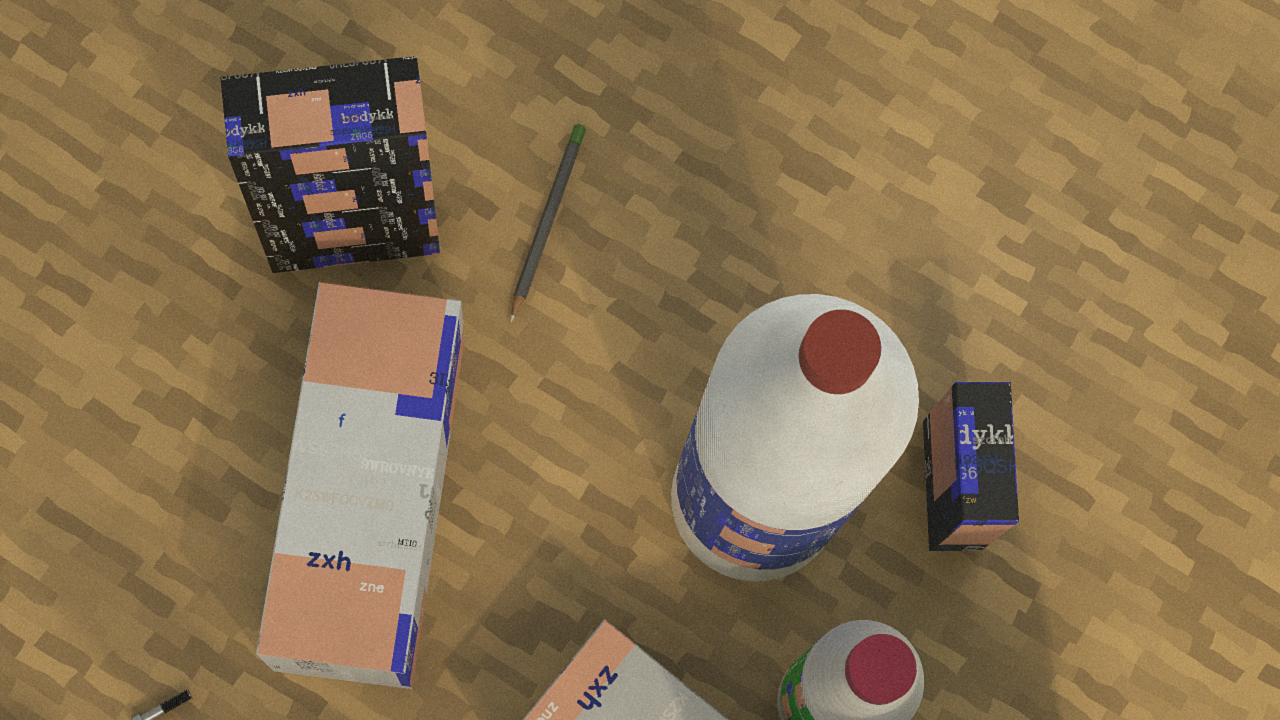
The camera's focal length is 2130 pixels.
depth from camera for the bottle at pixel (792, 434)
Answer in inches.
33.7 in.

depth from camera for the pencil at pixel (547, 218)
Answer in inches.
45.0 in.

depth from camera for point (265, 185)
Answer in inches.
39.4 in.

